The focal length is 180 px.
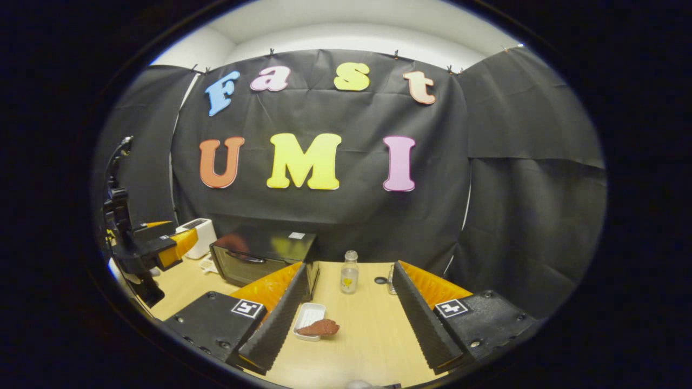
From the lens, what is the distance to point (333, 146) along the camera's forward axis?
0.80 metres

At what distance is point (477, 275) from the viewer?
0.61 metres

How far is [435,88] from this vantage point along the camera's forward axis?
76.7cm

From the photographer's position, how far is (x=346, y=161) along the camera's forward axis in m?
0.81

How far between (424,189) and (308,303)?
0.77m

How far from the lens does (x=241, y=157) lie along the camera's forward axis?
759 millimetres

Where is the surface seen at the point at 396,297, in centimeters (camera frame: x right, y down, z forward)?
(17.5, 39.5, 50.2)

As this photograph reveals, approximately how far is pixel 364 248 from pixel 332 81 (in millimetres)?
1046

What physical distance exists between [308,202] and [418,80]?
41.56 inches

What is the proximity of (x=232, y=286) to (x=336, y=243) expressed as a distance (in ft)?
1.81

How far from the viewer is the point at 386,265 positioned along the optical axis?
73.4 cm

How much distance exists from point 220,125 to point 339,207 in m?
0.89

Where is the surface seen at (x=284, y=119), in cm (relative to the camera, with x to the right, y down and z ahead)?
(-32.1, -45.8, 76.0)

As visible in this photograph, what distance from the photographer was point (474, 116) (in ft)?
2.25

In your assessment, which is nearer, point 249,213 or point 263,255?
point 263,255

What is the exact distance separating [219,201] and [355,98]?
981 millimetres

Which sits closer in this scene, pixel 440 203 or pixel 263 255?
pixel 263 255

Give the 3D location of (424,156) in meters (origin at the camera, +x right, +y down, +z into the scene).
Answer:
(0.400, -0.244, 0.808)

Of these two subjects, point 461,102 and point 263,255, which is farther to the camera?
point 461,102

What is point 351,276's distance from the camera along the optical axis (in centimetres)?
51.3

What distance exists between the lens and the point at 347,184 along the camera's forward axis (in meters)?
0.82
